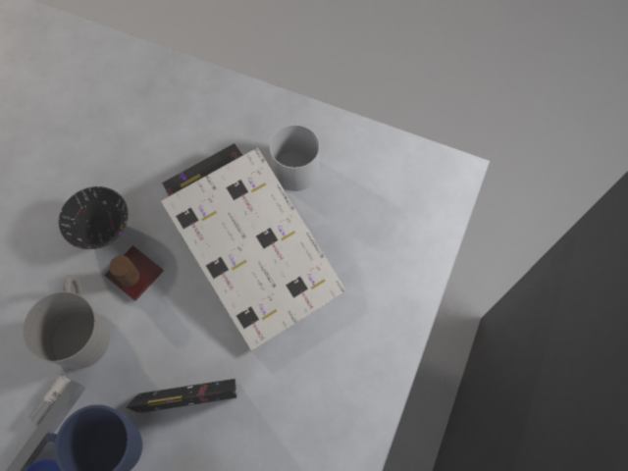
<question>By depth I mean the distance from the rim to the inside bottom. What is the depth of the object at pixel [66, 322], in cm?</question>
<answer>8.6</answer>
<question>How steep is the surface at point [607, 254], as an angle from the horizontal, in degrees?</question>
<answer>90</answer>
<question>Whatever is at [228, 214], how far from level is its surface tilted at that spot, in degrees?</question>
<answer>16</answer>
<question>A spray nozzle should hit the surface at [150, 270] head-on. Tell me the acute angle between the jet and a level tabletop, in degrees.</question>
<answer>90</answer>
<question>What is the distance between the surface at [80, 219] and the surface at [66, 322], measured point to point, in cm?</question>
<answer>15.9</answer>
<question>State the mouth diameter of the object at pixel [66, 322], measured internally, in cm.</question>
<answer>9.3</answer>
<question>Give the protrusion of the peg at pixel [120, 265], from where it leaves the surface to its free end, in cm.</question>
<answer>5.0</answer>
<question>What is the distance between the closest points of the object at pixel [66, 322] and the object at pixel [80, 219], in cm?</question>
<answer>4.1</answer>
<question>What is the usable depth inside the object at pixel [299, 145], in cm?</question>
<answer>7.7</answer>
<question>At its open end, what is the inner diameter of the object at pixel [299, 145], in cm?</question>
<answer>7.4</answer>
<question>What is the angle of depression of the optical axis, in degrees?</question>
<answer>68</answer>
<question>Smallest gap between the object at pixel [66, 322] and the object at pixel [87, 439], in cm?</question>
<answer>7.0</answer>
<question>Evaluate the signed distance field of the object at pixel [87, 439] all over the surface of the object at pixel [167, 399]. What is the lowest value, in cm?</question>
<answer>0.8</answer>
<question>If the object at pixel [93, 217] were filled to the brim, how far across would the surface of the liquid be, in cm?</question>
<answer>9.7</answer>
